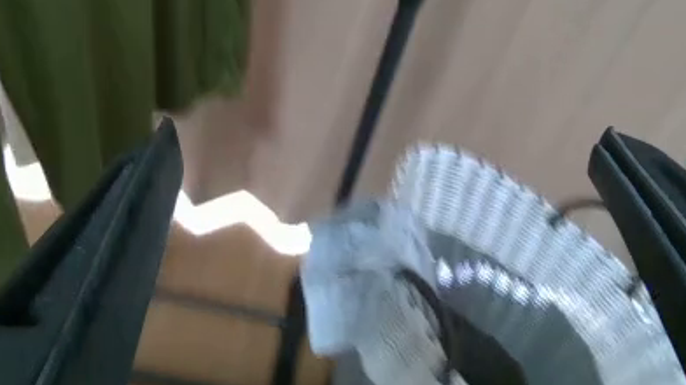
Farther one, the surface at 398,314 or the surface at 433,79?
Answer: The farther one is the surface at 433,79.
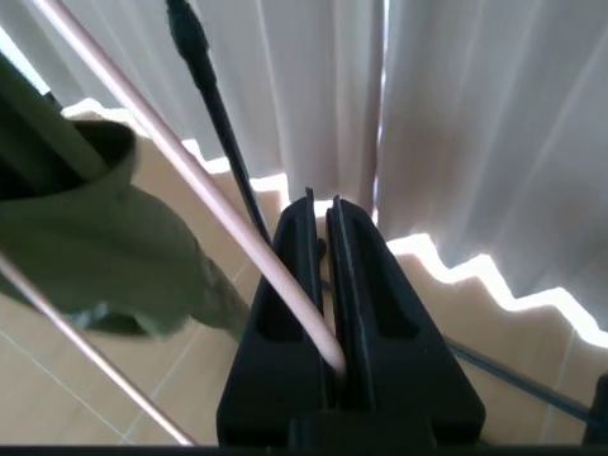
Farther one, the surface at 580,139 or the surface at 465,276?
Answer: The farther one is the surface at 465,276.
